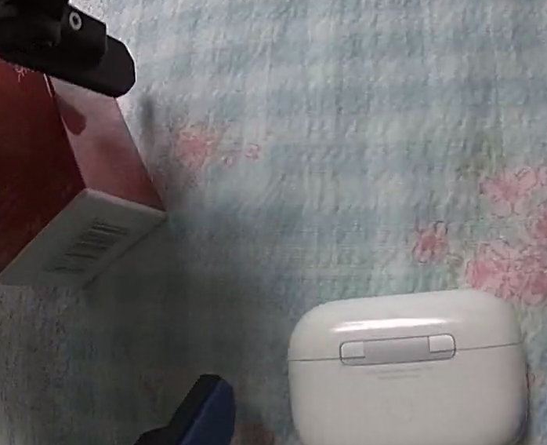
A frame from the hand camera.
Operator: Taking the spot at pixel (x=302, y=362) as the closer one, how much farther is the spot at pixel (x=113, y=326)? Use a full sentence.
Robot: How much farther the spot at pixel (x=113, y=326) is than the spot at pixel (x=302, y=362) from the camera: 31 mm.
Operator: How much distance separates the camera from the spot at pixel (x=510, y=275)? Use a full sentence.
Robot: The z-distance from the camera to the spot at pixel (x=510, y=275) is 113 mm.
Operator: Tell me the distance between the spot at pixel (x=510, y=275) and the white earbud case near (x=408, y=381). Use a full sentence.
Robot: From the spot at pixel (x=510, y=275) to the white earbud case near (x=408, y=381) it is 40 mm.
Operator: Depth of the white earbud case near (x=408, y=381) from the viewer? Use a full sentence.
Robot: Measured from the camera, the white earbud case near (x=408, y=381) is 102 mm away.
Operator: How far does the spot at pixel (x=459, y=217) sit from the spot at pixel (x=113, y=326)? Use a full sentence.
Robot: distance from the spot at pixel (x=113, y=326) to the spot at pixel (x=459, y=217) is roughly 110 mm
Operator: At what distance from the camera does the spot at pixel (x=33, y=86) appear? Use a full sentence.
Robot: Looking through the camera, the spot at pixel (x=33, y=86) is about 124 mm away.
